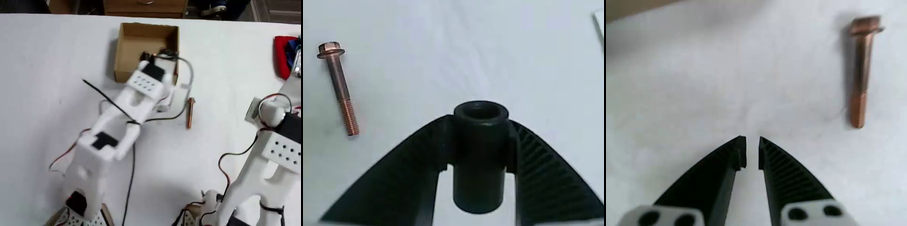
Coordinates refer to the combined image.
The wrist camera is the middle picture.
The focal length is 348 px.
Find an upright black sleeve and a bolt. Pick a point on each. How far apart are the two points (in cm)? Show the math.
Upright black sleeve: pixel (480, 155), depth ≈ 12.5 cm
Bolt: pixel (339, 87), depth ≈ 27.2 cm
Gap across the image ≈ 11.6 cm
Depth gap = 27.2 − 12.5 = 14.7 cm
Distance = √(gap across the image² + depth gap²) = √(11.6² + 14.7²) = 18.7 cm
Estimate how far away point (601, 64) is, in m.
0.28
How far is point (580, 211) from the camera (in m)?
0.09
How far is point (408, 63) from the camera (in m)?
0.28
